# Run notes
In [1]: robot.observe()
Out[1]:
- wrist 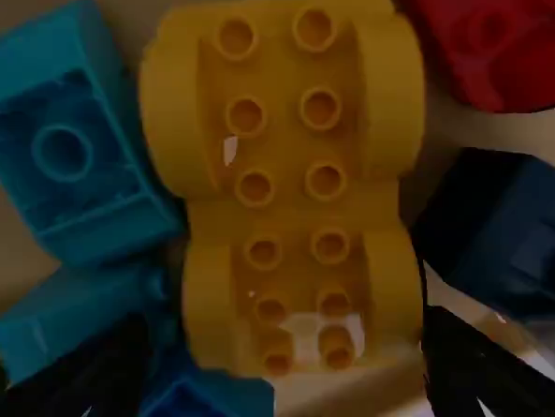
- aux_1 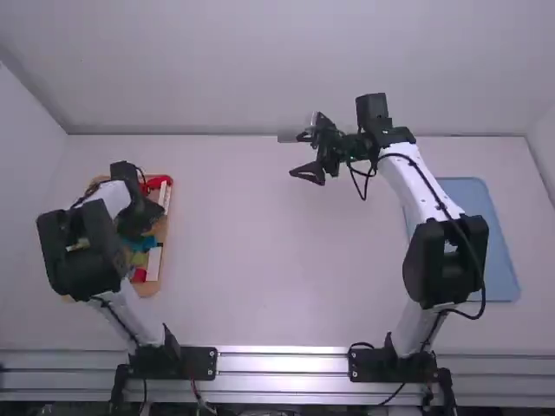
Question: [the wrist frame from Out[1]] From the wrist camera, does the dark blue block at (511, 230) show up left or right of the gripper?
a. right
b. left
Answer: a

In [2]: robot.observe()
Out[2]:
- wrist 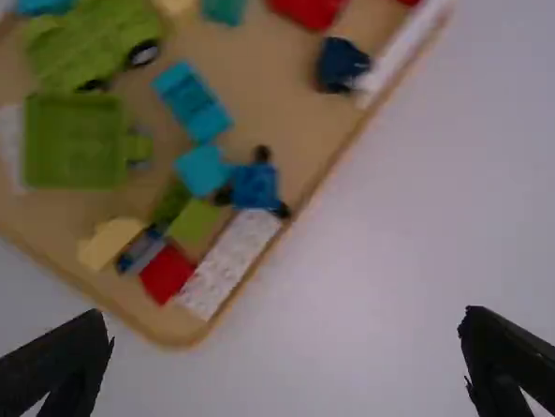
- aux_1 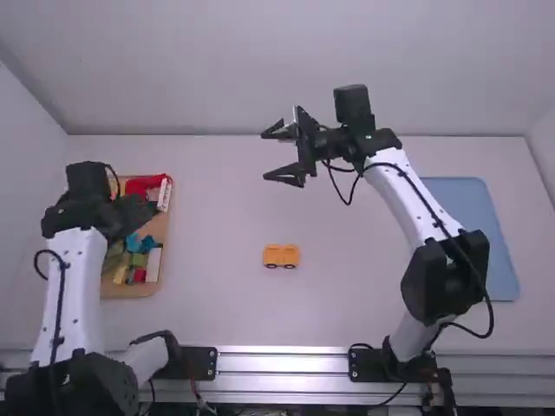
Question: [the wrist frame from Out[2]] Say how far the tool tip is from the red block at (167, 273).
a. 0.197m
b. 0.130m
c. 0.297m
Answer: a

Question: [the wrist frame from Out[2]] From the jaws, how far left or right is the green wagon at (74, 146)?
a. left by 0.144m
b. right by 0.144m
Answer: a

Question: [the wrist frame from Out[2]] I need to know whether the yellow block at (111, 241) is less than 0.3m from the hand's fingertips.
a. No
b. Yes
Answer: b

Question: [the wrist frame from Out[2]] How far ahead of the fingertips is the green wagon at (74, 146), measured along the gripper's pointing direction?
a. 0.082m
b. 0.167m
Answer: b

